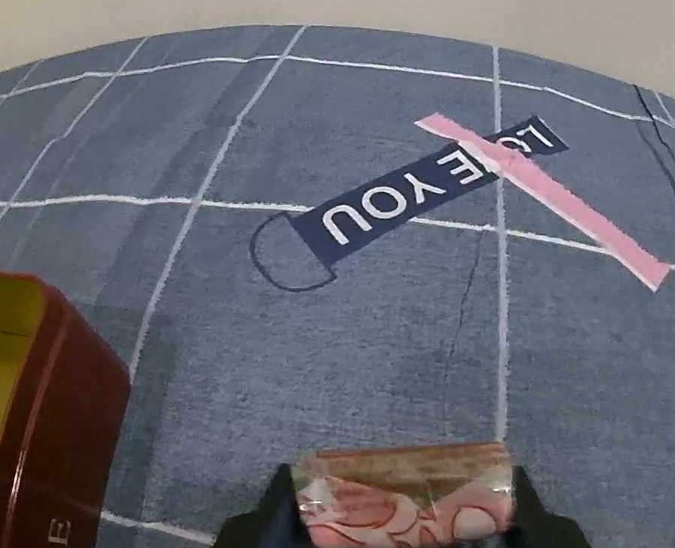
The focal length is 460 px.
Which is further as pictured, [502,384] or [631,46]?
[631,46]

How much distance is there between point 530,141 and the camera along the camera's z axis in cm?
20.6

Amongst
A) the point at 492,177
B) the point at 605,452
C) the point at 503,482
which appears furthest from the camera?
the point at 492,177

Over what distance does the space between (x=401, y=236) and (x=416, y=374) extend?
5.5 cm

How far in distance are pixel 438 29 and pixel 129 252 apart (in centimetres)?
23.2

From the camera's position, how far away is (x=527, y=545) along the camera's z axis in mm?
76

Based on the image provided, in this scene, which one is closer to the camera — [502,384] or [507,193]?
[502,384]

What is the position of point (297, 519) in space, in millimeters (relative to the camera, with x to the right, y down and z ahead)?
(-11, 57, 96)

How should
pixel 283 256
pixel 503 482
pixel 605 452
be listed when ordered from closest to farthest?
pixel 503 482 → pixel 605 452 → pixel 283 256

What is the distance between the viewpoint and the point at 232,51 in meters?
0.269

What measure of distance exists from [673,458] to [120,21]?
43.3cm

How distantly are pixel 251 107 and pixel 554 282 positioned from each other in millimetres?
169

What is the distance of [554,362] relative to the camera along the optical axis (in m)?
0.138

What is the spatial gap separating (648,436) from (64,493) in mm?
182

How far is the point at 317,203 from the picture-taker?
0.183 metres

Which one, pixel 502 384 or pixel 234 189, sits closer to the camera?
pixel 502 384

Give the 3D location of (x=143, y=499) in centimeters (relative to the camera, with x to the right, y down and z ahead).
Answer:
(-6.2, 6.5, 12.0)

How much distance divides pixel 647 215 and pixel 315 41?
0.218 m

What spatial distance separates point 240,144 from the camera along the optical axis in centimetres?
20.9

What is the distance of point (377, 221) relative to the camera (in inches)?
6.92

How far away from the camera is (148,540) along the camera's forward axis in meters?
0.112

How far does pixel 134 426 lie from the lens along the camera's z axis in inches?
5.27

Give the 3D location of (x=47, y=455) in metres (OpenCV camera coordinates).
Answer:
(-0.078, 0.043, 0.096)
